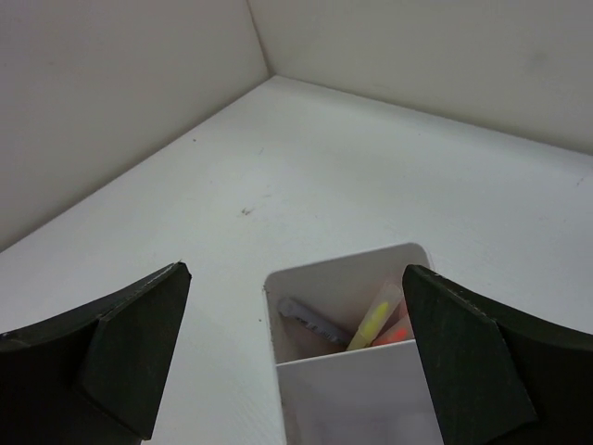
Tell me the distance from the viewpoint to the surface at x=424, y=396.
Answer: Estimated at 237 millimeters.
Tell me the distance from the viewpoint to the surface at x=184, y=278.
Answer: Estimated at 148 millimeters.
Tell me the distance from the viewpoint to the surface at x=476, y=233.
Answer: Estimated at 357 millimeters.
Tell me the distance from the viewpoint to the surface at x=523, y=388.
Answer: Estimated at 70 millimeters.
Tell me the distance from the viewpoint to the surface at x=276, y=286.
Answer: Estimated at 219 millimeters.
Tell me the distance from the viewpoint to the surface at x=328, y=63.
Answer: Estimated at 623 millimeters.
